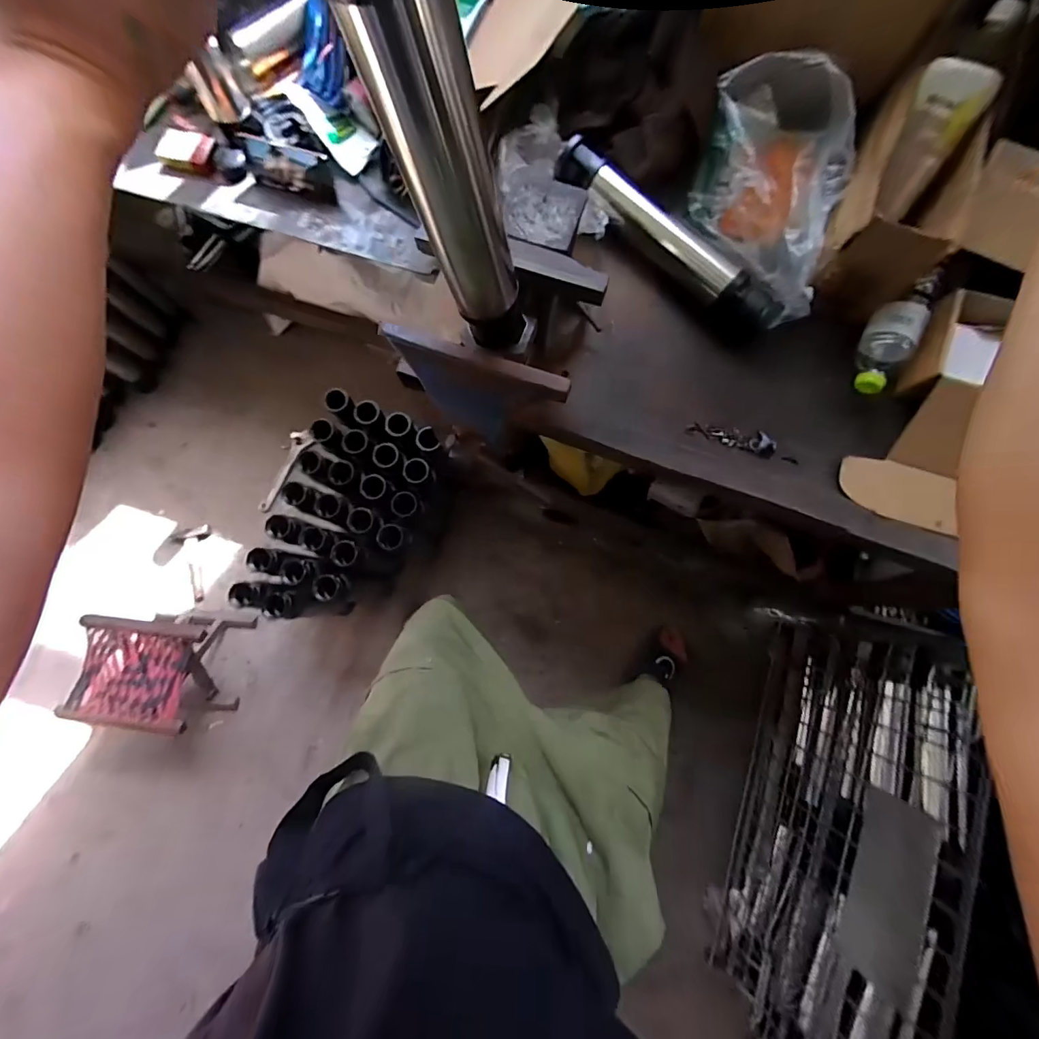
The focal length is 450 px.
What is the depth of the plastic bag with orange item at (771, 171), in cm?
57.6
